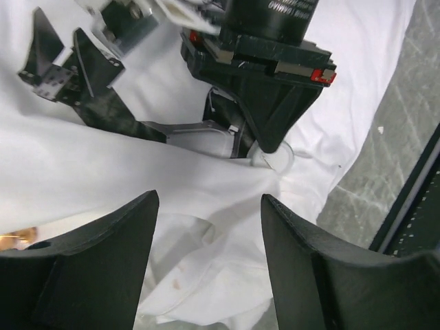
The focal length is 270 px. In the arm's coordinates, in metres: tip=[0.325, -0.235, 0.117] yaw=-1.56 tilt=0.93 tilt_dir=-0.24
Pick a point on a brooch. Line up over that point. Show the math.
Brooch: pixel (15, 238)
Where the gripper would land: (181, 187)
Offset right in the image ≈ -0.128 m
Offset up in the image ≈ -0.039 m
Image right, in the arm's axes = (cos(yaw), sin(yaw)) = (cos(-1.56), sin(-1.56)) = (0.011, -1.000)
Image up, in the arm's axes = (-sin(yaw), cos(yaw)) = (1.000, 0.011)
Move = offset right * image right + offset up * image up = -0.128 * (0.011, -1.000) + (-0.039) * (1.000, 0.011) = (-0.040, 0.128) m
Target = tip + move = (0.325, -0.235) + (-0.040, 0.128) = (0.285, -0.107) m
Distance to move = sqrt((-0.040)^2 + 0.128^2) = 0.134 m
Lined up already (within 0.02 m)? 0.134 >= 0.02, so no
